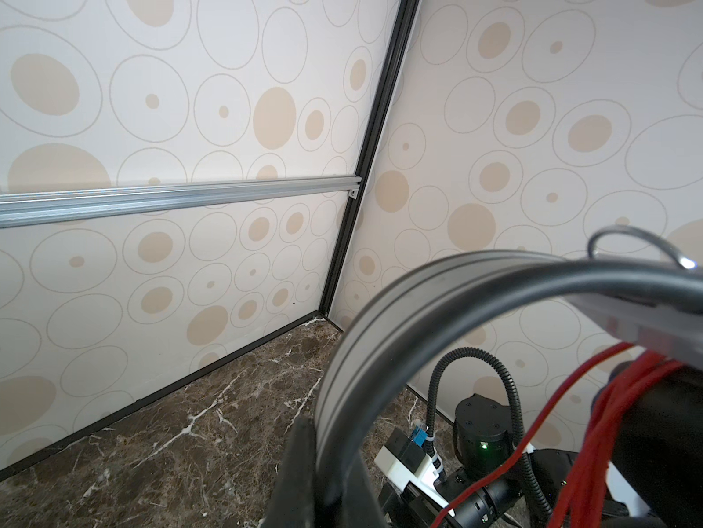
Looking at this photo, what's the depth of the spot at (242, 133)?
It's about 0.520 m away.
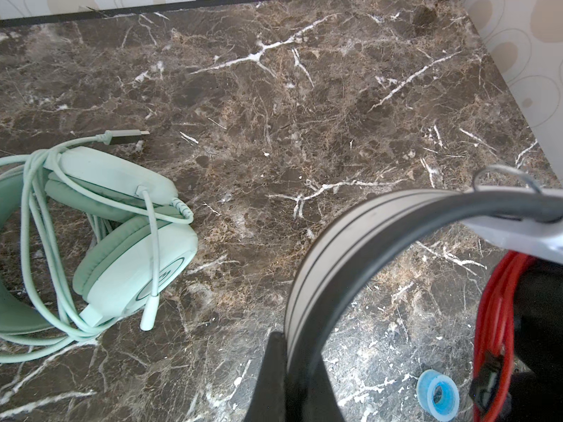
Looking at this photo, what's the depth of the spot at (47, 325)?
It's about 0.213 m away.
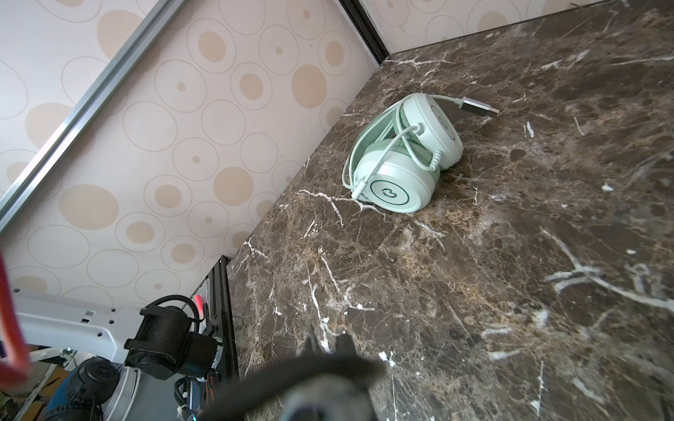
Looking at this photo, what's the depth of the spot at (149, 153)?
It's about 0.577 m away.
